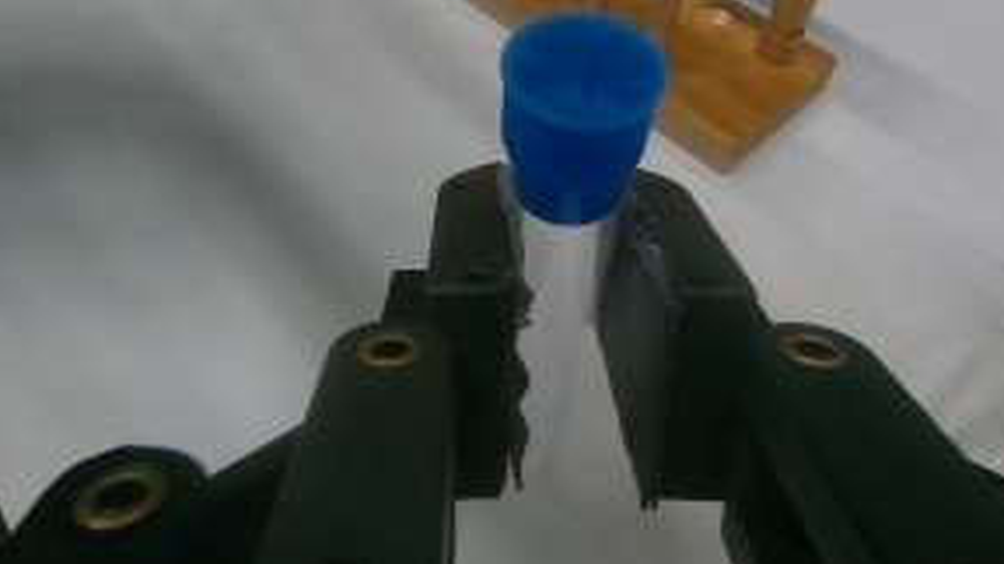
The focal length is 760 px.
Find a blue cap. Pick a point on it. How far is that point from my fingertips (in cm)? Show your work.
Where the fingertips would meet: at (541, 236), depth ~ 11.2 cm
Blue cap: at (582, 113), depth ~ 6.0 cm
Forward = object depth - fingertip depth = 6.0 - 11.2 = -5.2 cm
Right of the fingertips ~ -0.1 cm
Down from the fingertips ~ -1.3 cm
Distance = sqrt(forward**2 + right**2 + down**2) = sqrt((-5.2)**2 + (-0.1)**2 + (-1.3)**2) = 5.4 cm
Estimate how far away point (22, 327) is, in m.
0.227
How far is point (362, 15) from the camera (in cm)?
32.1
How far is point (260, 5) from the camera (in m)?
0.326
